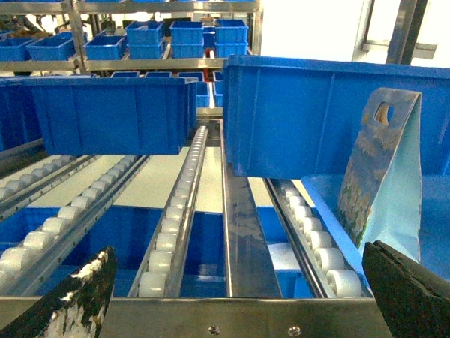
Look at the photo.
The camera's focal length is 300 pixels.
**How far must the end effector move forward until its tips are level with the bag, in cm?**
14.9cm

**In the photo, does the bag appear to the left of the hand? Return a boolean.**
false

